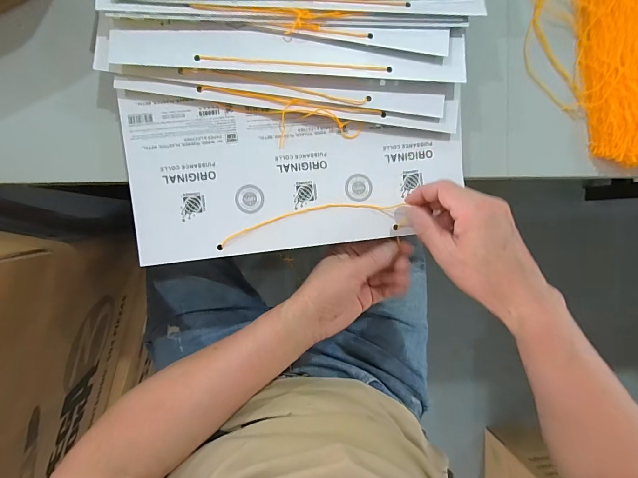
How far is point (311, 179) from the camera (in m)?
0.34
